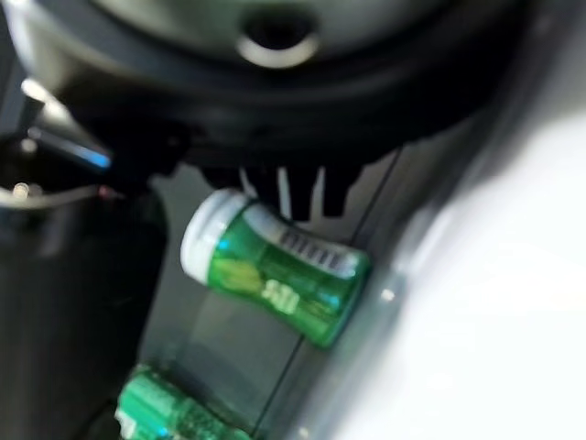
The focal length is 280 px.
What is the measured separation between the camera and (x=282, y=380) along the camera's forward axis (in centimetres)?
25.5

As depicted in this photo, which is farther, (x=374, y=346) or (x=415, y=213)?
(x=415, y=213)

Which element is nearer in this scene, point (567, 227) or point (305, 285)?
point (567, 227)

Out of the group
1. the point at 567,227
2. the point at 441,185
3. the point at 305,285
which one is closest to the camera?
the point at 567,227

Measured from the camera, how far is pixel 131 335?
0.067m

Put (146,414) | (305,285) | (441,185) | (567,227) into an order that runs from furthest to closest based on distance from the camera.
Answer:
(146,414) > (305,285) > (441,185) > (567,227)

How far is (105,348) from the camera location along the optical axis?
62 millimetres

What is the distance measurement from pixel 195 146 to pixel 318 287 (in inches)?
2.99

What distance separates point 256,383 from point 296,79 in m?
0.284

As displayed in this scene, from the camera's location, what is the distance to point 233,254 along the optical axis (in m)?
0.125

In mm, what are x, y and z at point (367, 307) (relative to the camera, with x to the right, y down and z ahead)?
(26, 27, 96)

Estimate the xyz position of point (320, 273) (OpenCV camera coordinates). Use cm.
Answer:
(1.2, 1.9, 11.7)

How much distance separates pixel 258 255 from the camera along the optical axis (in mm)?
123

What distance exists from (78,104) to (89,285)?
0.113ft

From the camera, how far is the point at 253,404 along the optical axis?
0.879 ft

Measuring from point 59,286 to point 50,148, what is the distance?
1.06 inches

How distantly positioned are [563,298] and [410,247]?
47 millimetres

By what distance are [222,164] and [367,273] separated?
74mm

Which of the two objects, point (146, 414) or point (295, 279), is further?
point (146, 414)

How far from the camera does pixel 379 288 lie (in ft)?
0.311

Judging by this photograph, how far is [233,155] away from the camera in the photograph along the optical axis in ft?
0.225

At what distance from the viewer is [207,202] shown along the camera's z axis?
0.445 ft

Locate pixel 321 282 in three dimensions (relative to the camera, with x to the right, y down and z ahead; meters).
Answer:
(0.013, 0.023, 0.116)
